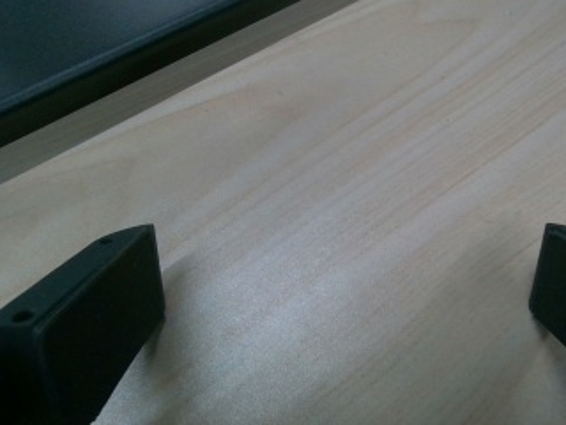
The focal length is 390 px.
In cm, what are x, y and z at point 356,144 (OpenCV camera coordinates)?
(2.6, -2.4, 13.4)

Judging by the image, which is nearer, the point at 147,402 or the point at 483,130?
the point at 147,402

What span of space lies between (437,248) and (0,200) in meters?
0.147

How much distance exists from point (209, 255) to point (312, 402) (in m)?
0.052

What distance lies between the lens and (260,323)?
0.366 ft

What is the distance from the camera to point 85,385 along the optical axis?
2.64 inches

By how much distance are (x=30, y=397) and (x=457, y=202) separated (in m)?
0.117

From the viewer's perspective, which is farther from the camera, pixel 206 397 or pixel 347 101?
pixel 347 101

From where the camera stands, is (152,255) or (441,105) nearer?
(152,255)

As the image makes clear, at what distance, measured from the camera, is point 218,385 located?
0.345ft

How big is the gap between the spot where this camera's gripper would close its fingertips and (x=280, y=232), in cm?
2.0

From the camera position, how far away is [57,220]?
131 mm

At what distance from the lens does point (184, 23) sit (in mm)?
154

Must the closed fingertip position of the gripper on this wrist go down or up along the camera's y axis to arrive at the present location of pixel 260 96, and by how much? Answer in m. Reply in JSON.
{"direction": "up", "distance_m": 0.052}

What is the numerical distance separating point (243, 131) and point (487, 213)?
0.288 ft

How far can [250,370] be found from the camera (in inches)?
4.17

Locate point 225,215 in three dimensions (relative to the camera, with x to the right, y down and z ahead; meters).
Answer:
(-0.019, 0.001, 0.127)

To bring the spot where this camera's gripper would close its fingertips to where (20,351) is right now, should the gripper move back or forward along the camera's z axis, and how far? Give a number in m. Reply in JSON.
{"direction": "back", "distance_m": 0.054}

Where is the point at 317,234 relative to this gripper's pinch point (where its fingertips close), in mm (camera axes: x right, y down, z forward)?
(-6, -1, 8)

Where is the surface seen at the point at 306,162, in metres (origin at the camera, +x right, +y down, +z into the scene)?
(0.008, -0.017, 0.133)

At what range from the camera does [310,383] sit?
103 mm

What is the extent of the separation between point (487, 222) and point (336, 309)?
55mm

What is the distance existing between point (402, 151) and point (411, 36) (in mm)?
59

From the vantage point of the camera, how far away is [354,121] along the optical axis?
13.9cm

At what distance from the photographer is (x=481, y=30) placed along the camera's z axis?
156 mm
